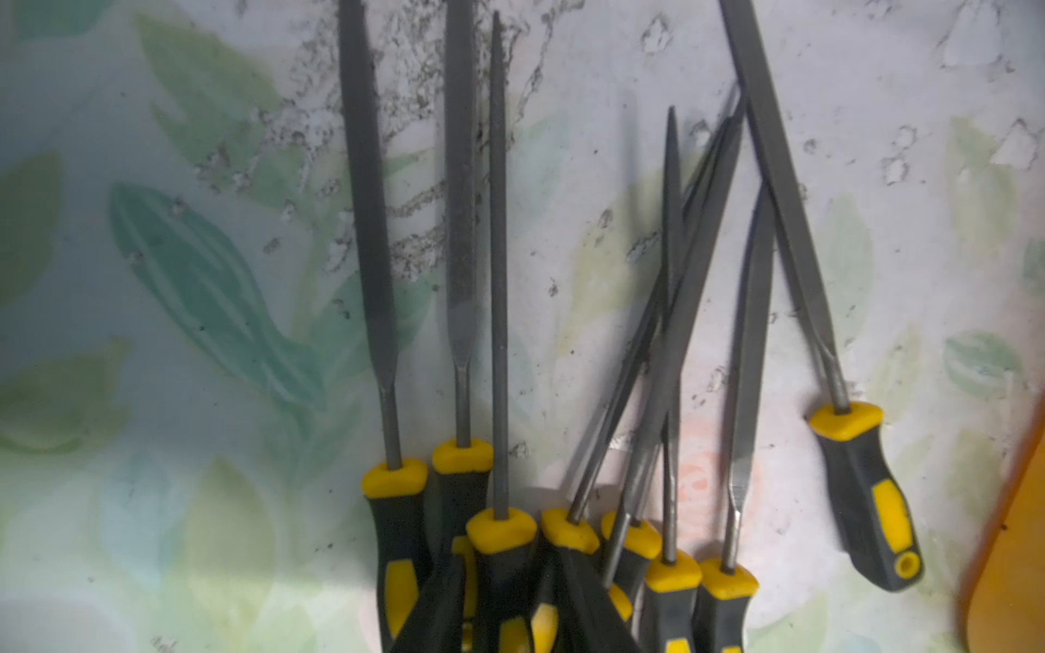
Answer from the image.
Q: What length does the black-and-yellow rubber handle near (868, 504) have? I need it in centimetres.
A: 5.6 centimetres.
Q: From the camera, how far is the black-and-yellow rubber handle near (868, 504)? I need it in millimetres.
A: 110 millimetres.
